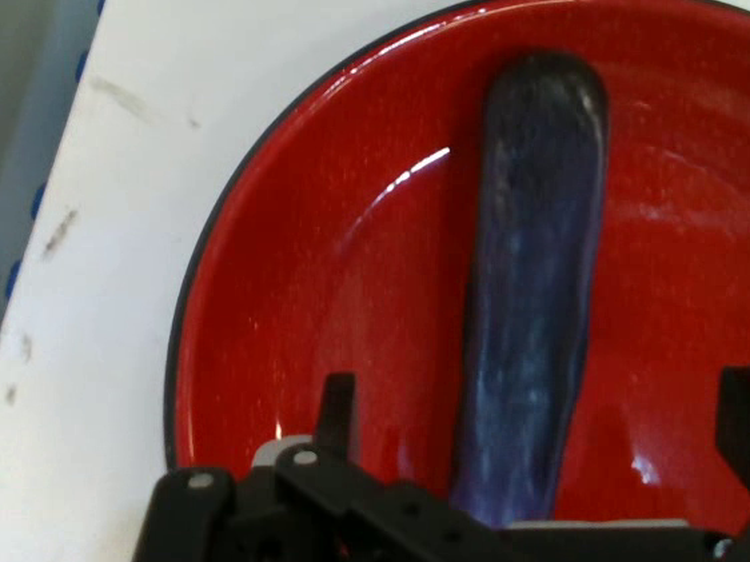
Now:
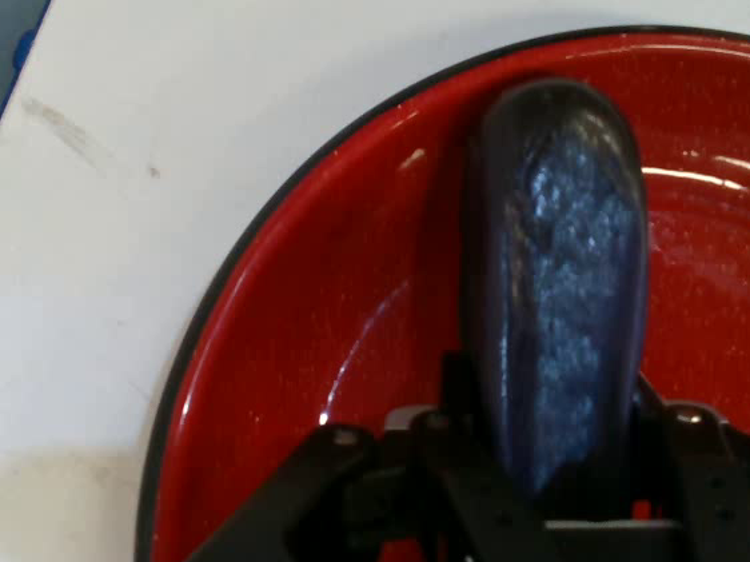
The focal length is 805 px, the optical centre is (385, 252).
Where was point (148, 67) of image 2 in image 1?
[183, 43]
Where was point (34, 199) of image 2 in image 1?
[105, 153]
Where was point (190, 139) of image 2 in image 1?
[219, 96]
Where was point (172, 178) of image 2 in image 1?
[208, 127]
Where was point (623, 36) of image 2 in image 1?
moved
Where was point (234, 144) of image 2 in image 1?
[253, 96]
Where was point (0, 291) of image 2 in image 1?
[86, 223]
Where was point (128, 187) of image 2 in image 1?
[175, 137]
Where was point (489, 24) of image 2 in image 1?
out of view
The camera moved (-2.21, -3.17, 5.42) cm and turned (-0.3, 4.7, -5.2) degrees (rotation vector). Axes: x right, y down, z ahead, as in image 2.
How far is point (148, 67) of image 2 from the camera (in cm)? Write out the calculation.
Same point in image 1: (183, 43)
Lens distortion: small
Without the rotation = (183, 43) rotated by (0.3, -4.7, 5.2) degrees = (132, 13)
Disparity in y = 13 - 67 = -54 px
Pixels from centre = 13 - 252 = -239 px
Depth = (focal length × move down - pixels from centre × move ahead) / disparity = (805 × (-3.17) - (-239) × 5.42) / (-54) = (-2551.85 - (-1295.38)) / (-54) = -1256.47 / (-54) = 23.3 cm
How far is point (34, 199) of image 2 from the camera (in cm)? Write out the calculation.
Same point in image 1: (105, 153)
Lens distortion: small
Without the rotation = (105, 153) rotated by (0.3, -4.7, 5.2) degrees = (39, 117)
Disparity in y = 117 - 199 = -82 px
Pixels from centre = 117 - 252 = -135 px
Depth = (focal length × move down - pixels from centre × move ahead) / disparity = (805 × (-3.17) - (-135) × 5.42) / (-82) = (-2551.85 - (-731.7)) / (-82) = -1820.15 / (-82) = 22.2 cm
